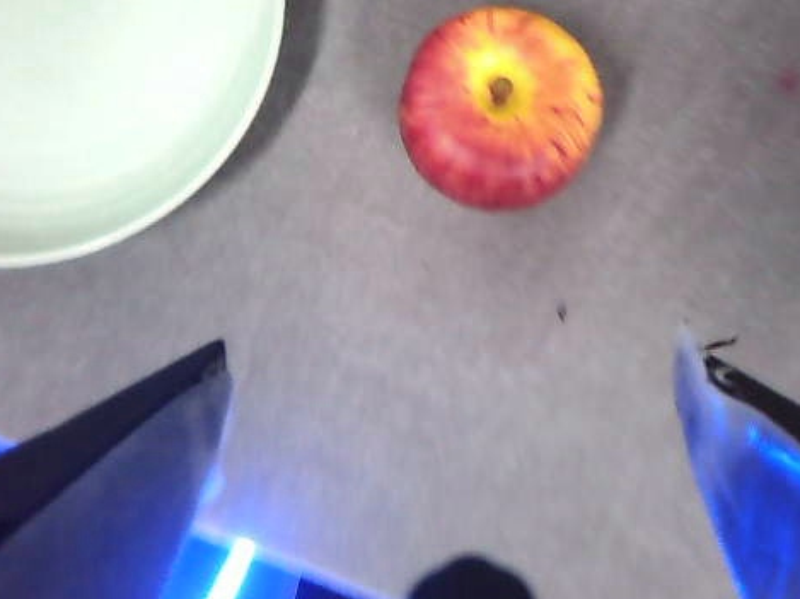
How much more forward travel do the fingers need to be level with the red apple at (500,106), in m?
Approx. 0.134 metres.

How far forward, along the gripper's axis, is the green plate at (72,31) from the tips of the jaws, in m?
It's 0.194 metres.

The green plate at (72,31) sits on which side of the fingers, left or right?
Left for the green plate at (72,31).

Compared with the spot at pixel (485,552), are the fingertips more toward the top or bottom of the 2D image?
The fingertips are closer to the top edge than the spot at pixel (485,552).

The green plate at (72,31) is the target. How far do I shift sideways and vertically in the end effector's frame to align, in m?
It's 0.151 metres left and 0.030 metres up in the gripper's frame.

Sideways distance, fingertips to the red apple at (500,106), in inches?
Best guess: 0.6 inches right.

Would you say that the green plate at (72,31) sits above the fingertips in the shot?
Yes.

